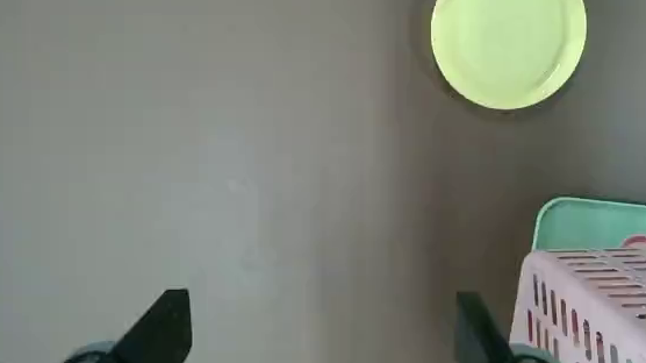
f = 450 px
In the tool frame, what's the up-or-down component of the offset to the basket at x=634, y=307 from the tool axis?
Answer:
Down: 8.7 cm
In gripper-forward terms, how far away is the basket at x=634, y=307 from the tips?
Answer:
16.9 cm
gripper has to go left to reach the basket at x=634, y=307? (yes/no)
Answer:
No
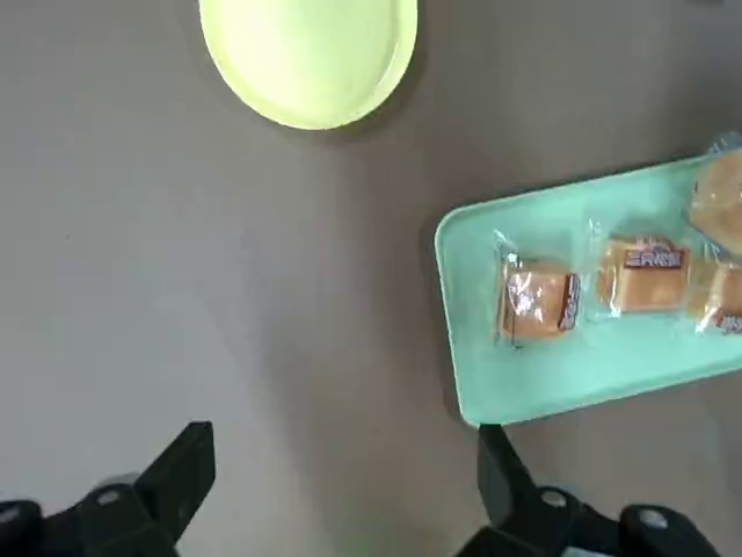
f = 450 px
In the tool frame, what's the up-or-down component of the offset to the yellow plate at x=313, y=63 from the tool axis?
Answer:
Up: 21.9 cm
In gripper-forward terms, how far away is the yellow plate at x=313, y=63 from the tips?
Answer:
28.2 cm
gripper has to go left to reach the yellow plate at x=313, y=63? (yes/no)
Answer:
Yes
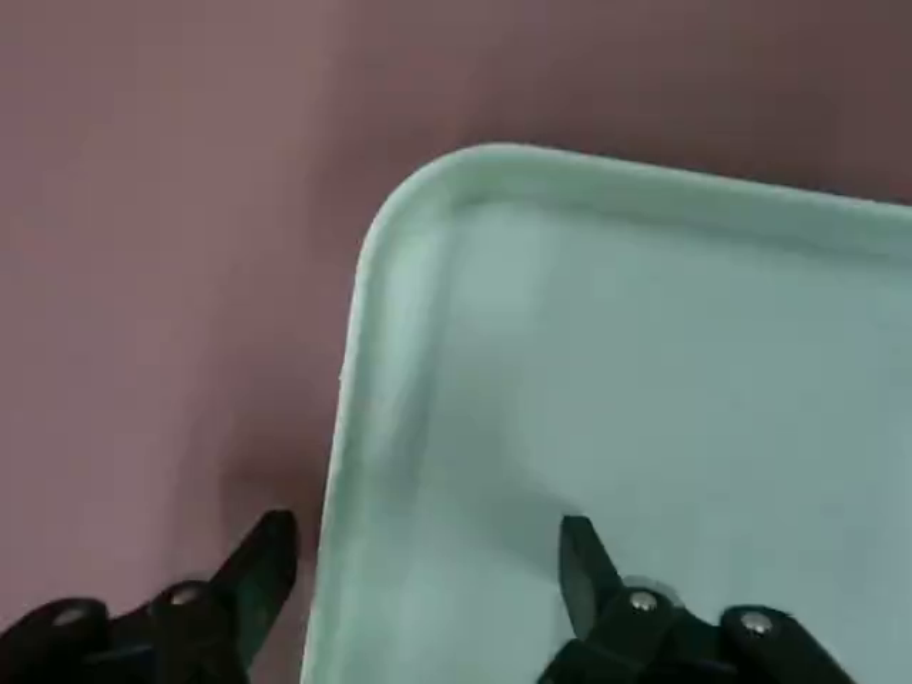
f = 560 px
In the tool frame, what's the up-or-down component of the offset to the tray at x=663, y=355 from the tool axis?
Answer:
Up: 5.0 cm
gripper has to go left to reach the tray at x=663, y=355? (yes/no)
Answer:
No
